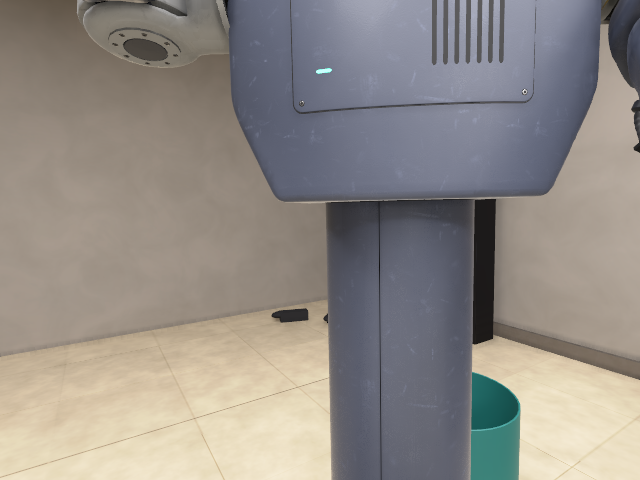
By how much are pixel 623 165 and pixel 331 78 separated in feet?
8.757

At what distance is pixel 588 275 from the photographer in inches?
95.60

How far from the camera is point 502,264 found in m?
2.937

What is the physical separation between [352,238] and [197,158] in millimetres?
3369

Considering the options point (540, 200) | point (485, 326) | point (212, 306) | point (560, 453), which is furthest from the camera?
point (212, 306)

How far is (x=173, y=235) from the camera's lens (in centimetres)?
335.6

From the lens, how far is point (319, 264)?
13.702 feet

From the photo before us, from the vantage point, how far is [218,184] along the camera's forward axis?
11.598 ft

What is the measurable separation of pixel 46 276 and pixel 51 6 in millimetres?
2033

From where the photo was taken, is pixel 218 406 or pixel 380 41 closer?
pixel 380 41

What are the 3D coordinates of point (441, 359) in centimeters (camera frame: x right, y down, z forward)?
(10.8, 10.6, 33.4)

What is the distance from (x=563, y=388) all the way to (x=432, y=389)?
231.1 centimetres

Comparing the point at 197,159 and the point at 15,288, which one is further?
the point at 197,159

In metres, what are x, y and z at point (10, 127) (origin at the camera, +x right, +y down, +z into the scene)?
(-2.252, -0.818, 2.725)

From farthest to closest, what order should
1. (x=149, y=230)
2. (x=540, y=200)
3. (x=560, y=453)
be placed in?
(x=149, y=230) → (x=540, y=200) → (x=560, y=453)

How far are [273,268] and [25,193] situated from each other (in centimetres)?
213.3

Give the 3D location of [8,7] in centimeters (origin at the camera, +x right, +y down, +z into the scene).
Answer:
(-222.5, -166.1, 267.6)

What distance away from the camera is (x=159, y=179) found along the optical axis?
10.715 ft

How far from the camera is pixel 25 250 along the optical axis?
9.240 ft

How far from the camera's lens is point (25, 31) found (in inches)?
107.60

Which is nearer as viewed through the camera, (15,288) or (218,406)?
(218,406)

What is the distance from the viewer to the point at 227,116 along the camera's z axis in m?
3.537

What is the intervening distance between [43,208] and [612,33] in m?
3.472
